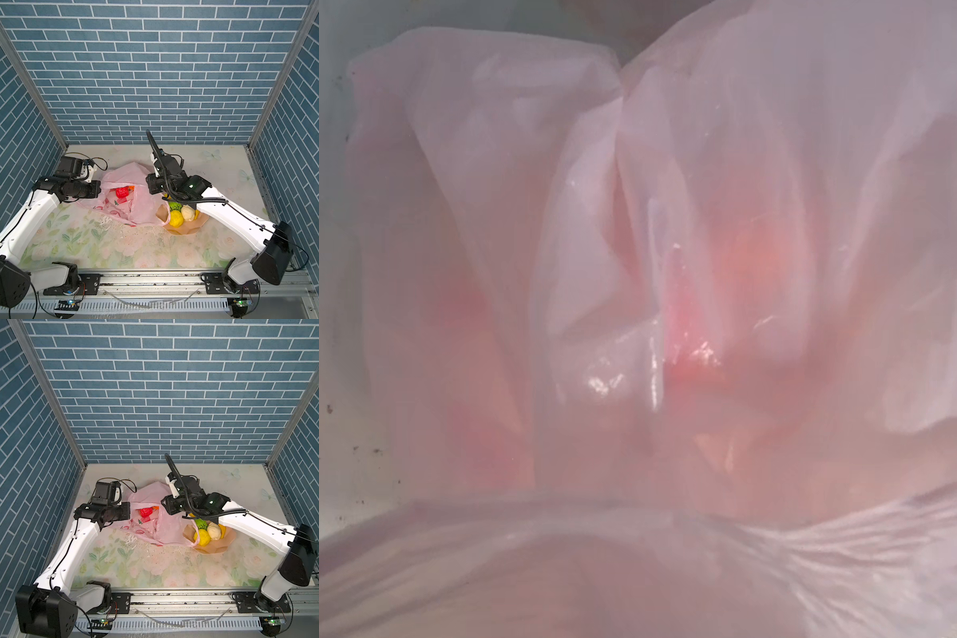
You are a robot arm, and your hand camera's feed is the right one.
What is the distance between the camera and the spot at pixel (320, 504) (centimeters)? Somewhere near 23.9 centimeters.
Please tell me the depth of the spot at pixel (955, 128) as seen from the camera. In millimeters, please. Close to 143 millimeters.
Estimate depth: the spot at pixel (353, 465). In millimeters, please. Maybe 246 millimeters.
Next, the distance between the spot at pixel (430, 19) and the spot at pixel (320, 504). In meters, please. Somewhere around 0.233 meters.
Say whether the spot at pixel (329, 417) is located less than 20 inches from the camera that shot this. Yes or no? Yes
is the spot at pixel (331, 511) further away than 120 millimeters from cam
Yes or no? Yes
